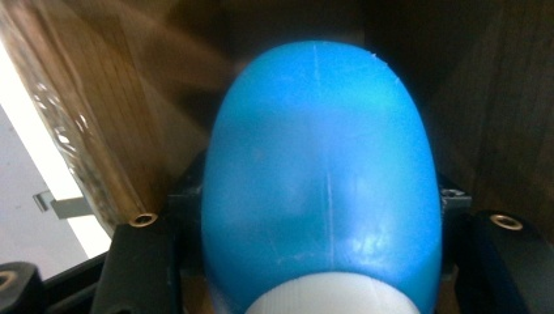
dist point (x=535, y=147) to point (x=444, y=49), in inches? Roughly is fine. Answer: 2in
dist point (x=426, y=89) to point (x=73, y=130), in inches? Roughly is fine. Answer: 4in
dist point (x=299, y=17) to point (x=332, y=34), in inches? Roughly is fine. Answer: 1in
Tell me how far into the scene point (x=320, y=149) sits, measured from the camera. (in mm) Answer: 63mm
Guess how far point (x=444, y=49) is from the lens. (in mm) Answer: 96mm
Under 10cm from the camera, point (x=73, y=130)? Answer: yep
